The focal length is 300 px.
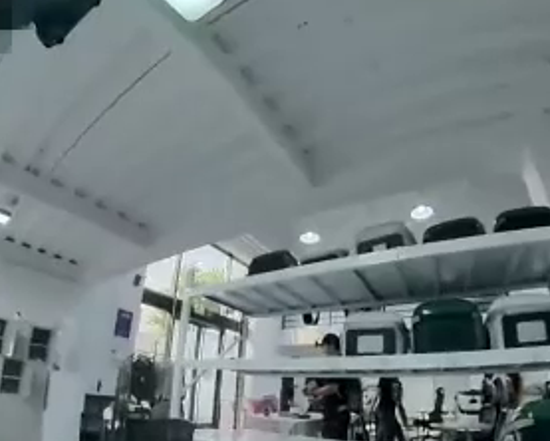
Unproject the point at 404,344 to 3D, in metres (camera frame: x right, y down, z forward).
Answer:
(0.573, 0.511, 1.162)

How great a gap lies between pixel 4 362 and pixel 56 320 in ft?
3.243

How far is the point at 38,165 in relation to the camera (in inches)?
88.40

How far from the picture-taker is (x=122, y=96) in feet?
5.867

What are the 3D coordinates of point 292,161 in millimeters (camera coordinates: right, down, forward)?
(113, -378, 1998)

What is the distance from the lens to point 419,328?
3.656 ft

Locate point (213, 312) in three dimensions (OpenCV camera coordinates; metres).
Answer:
(-1.459, 2.105, 6.672)

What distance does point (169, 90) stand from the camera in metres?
1.774

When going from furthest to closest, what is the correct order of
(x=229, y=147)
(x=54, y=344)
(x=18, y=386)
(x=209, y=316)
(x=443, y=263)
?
(x=209, y=316) → (x=54, y=344) → (x=18, y=386) → (x=229, y=147) → (x=443, y=263)

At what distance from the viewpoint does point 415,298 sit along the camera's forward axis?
62.17 inches

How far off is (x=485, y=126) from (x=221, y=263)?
652.4cm

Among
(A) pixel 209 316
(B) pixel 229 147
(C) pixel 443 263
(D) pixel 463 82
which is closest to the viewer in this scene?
(C) pixel 443 263

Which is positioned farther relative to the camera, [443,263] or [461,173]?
[461,173]

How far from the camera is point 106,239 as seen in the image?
3341 mm

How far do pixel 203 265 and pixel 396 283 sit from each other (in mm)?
6039

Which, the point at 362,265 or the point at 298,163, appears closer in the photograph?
the point at 362,265

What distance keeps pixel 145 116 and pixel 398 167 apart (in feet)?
5.468

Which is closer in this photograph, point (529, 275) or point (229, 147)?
point (529, 275)

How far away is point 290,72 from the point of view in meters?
1.696

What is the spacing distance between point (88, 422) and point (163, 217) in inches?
127.03

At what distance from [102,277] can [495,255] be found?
4.402 meters

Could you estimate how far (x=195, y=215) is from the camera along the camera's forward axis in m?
2.956

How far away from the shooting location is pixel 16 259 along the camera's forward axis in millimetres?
3292
